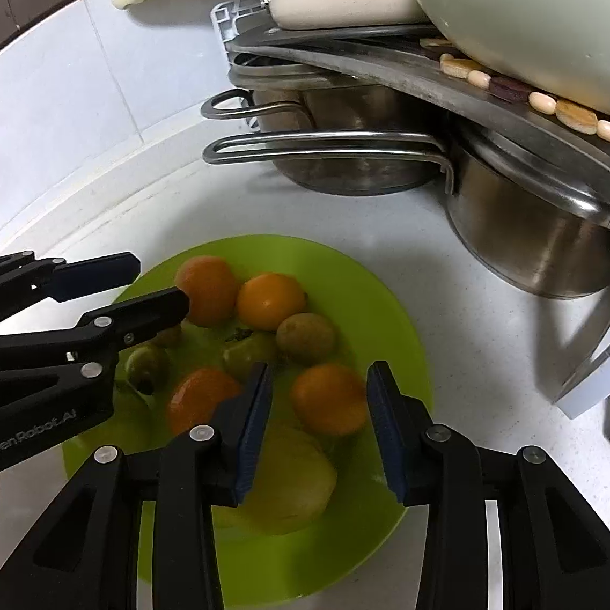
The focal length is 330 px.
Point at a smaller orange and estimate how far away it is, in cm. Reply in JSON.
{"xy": [193, 403], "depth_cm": 13.1}
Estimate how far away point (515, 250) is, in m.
0.168
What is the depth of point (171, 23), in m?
0.241
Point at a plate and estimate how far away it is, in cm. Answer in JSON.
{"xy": [357, 519], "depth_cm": 11.1}
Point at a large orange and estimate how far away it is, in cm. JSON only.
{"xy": [208, 281], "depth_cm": 17.4}
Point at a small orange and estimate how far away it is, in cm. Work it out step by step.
Pixel: (267, 298)
Endpoints: (241, 320), (296, 280)
Size in the image = √((296 - 241)² + (320 - 280)²) = 68 px
Actual size ≈ 3.6 cm
Depth = focal length × actual size / size in the image = 330 × 3.6 / 68 = 17.5 cm
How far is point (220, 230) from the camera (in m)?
0.264
